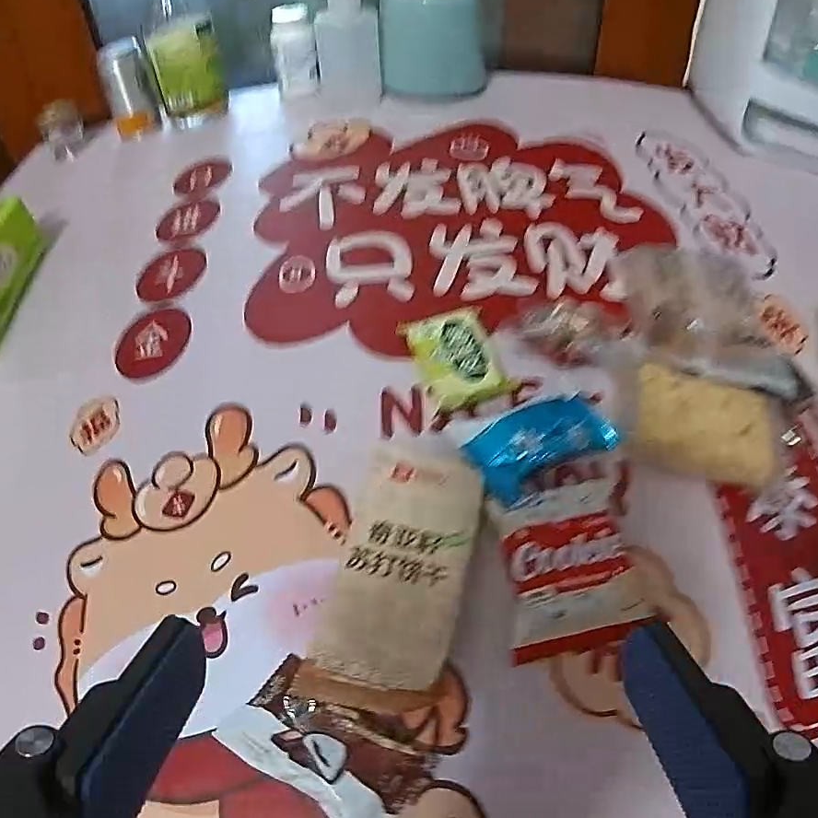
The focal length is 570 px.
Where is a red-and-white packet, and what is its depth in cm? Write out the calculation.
Position in the image: (566, 561)
Endpoints: (552, 489), (584, 650)
Size in the image = √((584 − 552)² + (650 − 489)²) = 164 px
Physical size ≈ 7.6 cm
Distance from the camera = focal length × physical size ÷ size in the image = 570 × 7.6 ÷ 164 = 26.4 cm
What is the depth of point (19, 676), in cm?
23.4
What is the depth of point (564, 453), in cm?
26.8
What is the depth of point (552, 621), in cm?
23.4
